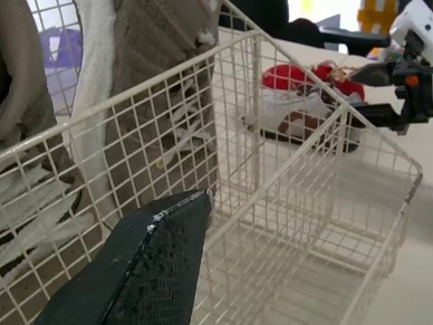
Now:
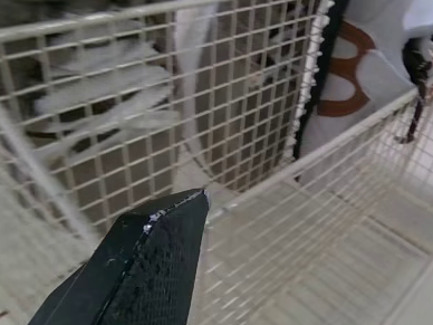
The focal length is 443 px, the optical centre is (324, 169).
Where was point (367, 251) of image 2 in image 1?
[314, 285]
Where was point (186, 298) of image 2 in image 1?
on the gripper
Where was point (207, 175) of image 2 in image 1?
hidden
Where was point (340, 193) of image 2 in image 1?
[279, 236]
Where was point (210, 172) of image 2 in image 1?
hidden
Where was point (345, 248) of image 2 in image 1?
[292, 287]
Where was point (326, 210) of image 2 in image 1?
[269, 254]
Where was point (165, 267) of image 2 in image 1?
on the gripper
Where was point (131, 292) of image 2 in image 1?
on the gripper
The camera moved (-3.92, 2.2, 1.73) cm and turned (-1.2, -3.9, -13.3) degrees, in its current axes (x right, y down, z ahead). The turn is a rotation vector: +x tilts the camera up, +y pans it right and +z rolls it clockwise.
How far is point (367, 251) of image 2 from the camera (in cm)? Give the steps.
In image 1: (314, 285)
Lens distortion: small
Corrected for the turn = (314, 285) rotated by (1.2, 3.9, 13.3) degrees = (319, 273)
Disparity in x = 319 - 367 = -48 px
Pixels from centre = 319 - 324 = -5 px
Depth = (focal length * move right - pixels from centre * move ahead) / disparity = (443 * (-3.92) - (-5) * 1.73) / (-48) = (-1736.56 - (-8.65)) / (-48) = -1727.91 / (-48) = 36.0 cm
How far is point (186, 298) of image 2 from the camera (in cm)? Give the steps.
In image 1: it moves with the camera, so can't triangulate
Depth by eye: about 8.8 cm
